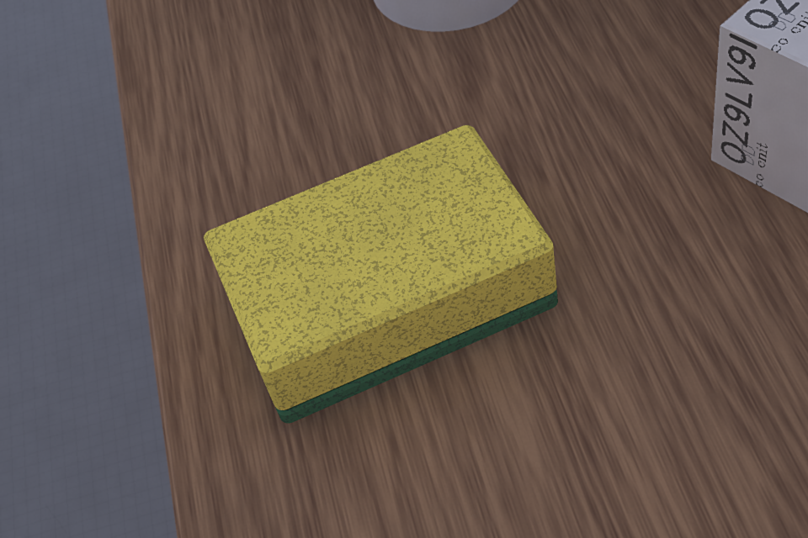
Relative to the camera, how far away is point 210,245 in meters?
0.347

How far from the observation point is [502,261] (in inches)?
12.84

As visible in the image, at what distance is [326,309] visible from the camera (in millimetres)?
325

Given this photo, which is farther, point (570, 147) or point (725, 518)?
point (570, 147)

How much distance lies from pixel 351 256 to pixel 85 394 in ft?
2.926

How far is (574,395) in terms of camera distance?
33.0 centimetres

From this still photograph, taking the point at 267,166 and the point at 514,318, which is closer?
the point at 514,318

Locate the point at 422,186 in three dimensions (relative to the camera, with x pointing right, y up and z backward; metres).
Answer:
(0.005, 0.024, -0.348)

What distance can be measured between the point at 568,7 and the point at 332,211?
0.138 m

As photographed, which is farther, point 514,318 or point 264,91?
point 264,91

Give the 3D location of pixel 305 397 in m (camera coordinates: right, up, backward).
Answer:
(-0.027, -0.035, -0.331)

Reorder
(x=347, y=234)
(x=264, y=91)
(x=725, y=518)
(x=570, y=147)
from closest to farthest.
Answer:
(x=725, y=518)
(x=347, y=234)
(x=570, y=147)
(x=264, y=91)

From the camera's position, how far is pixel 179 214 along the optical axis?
0.395 metres

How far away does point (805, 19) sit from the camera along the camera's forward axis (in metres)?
0.328

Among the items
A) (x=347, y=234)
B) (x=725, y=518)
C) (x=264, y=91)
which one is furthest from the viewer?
(x=264, y=91)

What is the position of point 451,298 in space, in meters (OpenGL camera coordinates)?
(0.013, -0.008, -0.326)

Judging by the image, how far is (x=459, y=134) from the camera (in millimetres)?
358

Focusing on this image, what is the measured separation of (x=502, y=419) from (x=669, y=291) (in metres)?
0.063

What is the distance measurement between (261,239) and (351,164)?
0.210 ft

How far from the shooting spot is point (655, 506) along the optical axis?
306 millimetres

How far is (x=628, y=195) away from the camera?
37.1 cm

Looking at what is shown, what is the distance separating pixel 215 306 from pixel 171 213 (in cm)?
4.4

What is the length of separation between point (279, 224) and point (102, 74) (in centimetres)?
118.8
